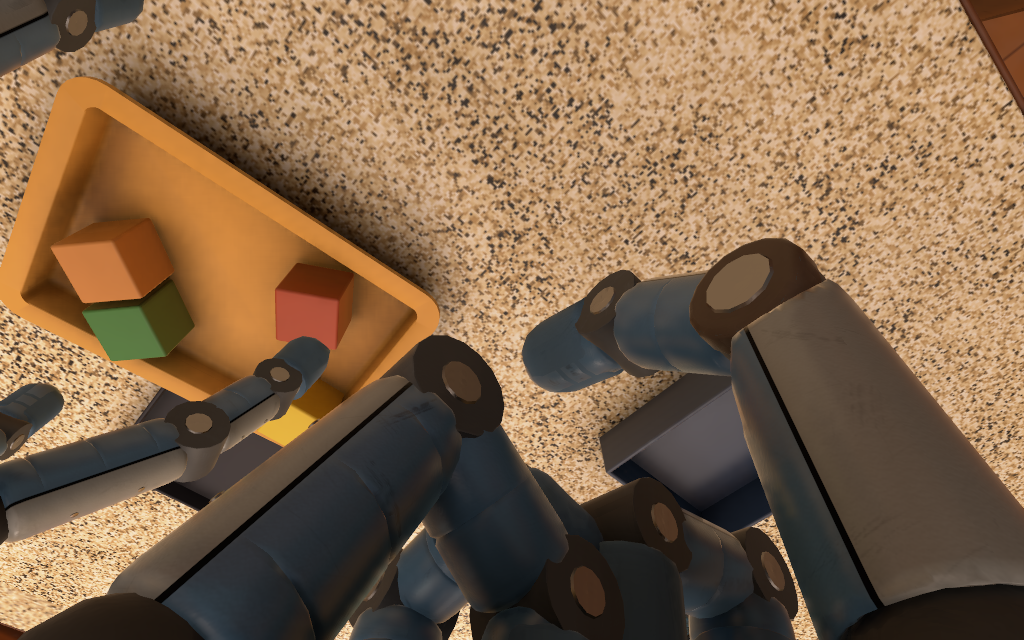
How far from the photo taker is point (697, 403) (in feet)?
1.278

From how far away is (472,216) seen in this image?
13.92 inches

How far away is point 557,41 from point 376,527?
29.8 centimetres

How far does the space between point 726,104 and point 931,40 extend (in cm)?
11.3

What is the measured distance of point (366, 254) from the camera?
337 millimetres

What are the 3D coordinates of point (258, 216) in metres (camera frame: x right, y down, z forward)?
(-0.167, -0.068, 0.351)

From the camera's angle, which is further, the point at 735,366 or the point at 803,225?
the point at 803,225

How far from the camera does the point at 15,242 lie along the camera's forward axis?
13.07 inches

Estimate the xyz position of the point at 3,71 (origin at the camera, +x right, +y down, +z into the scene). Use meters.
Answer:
(-0.138, -0.068, 0.145)

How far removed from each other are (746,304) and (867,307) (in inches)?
14.66

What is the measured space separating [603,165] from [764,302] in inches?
10.57

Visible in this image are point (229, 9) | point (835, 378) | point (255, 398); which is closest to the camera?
point (835, 378)

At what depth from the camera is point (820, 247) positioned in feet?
1.195

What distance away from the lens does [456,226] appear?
35.7cm

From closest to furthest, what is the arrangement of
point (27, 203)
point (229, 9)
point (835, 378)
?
point (835, 378), point (229, 9), point (27, 203)

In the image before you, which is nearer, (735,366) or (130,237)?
(735,366)

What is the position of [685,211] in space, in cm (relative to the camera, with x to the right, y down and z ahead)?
(11.4, -7.1, 35.1)

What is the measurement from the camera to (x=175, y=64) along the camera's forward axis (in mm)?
307

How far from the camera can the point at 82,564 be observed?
0.548 m

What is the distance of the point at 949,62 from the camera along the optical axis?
0.305 m

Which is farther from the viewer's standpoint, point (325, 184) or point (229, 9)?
point (325, 184)

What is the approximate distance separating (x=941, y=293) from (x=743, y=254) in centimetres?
39.0

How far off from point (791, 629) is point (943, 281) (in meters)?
0.366
